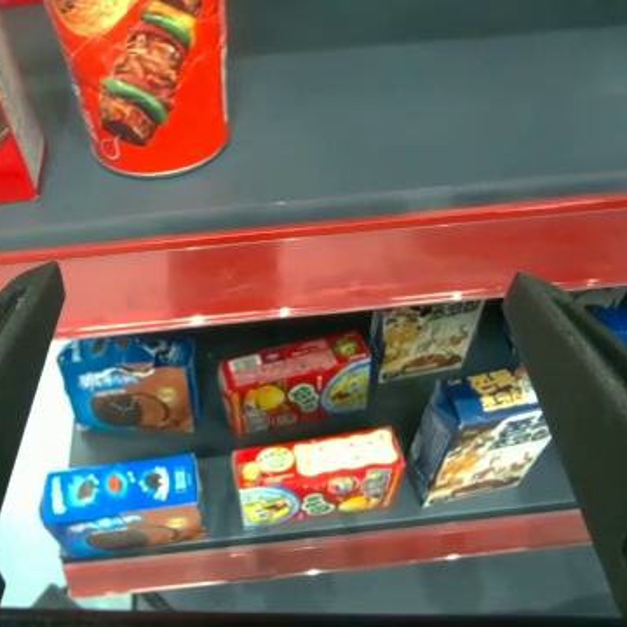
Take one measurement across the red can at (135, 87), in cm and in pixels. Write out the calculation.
Real size ≈ 6.3 cm
Edges: (74, 87), (223, 87)
Size in pixels = 223 - 74 = 149 px
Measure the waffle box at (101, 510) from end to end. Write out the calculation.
Real size ≈ 13.5 cm
Edges: (43, 518), (196, 498)
Size in pixels = sqrt((196 - 43)^2 + (518 - 498)^2) = 154 px
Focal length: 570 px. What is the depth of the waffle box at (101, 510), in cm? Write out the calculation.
Distance from the camera = focal length * real size / size in pixels = 570 * 13.5 / 154 = 50.0 cm
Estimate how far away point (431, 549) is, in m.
0.59
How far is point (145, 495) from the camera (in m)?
0.51
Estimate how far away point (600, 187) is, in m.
0.24
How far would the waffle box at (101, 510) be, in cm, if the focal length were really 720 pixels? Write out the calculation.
Distance from the camera = focal length * real size / size in pixels = 720 * 13.5 / 154 = 63.1 cm
